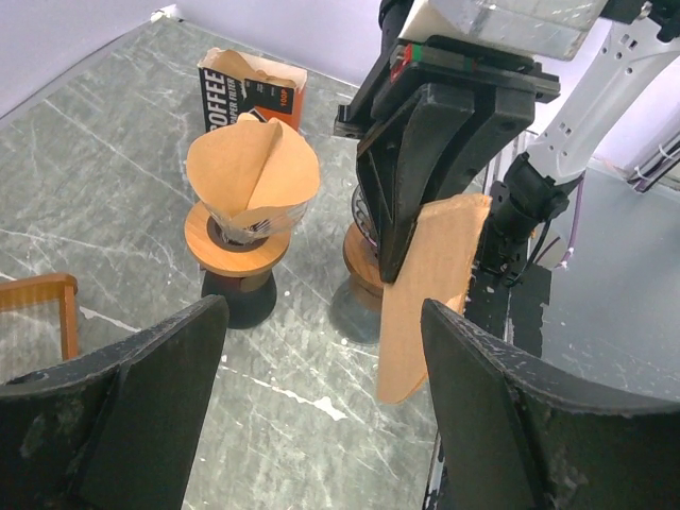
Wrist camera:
- Give me the range from the camera to the filter box near <251, 90>.
A: 47 in
B: 22 in
- B
- How far from the camera would you say the opened filter near <253, 165> is?
A: 3 in
B: 5 in
C: 14 in
D: 8 in
- C
- Is the surface at <451, 121> nearer the camera than the surface at <283, 162>, or is it the reverse?
A: the surface at <451, 121>
B: the surface at <283, 162>
- A
- Which sits further from the lens, the surface at <171, 143> or the surface at <192, 437>?
A: the surface at <192, 437>
B: the surface at <171, 143>
- B
- i need the depth for the surface at <165, 128>
A: 26 in
B: 45 in
- A
- How far away does the surface at <317, 49> sit from the point where this was shot?
A: 12 in
B: 20 in
C: 7 in
D: 33 in
- D
